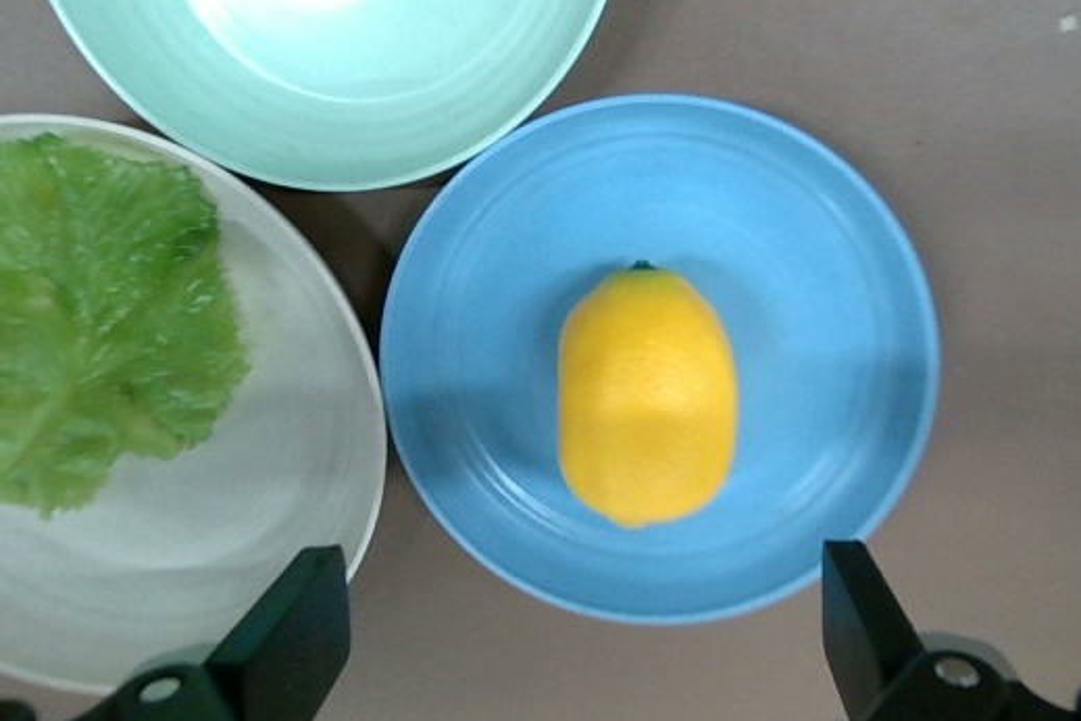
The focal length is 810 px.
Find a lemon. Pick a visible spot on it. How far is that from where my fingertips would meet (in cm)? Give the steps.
Where the fingertips would meet: pixel (585, 557), depth ≈ 16.4 cm
Lemon: pixel (646, 394), depth ≈ 25.5 cm
Forward = object depth − fingertip depth = 25.5 − 16.4 = 9.1 cm
Right of the fingertips ≈ 1.3 cm
Down from the fingertips ≈ -1.8 cm
Distance = √(forward² + right² + down²) = √(9.1² + 1.3² + (-1.8)²) = 9.4 cm
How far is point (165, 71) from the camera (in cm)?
27.7
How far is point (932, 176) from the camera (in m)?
0.30
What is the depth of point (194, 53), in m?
0.29
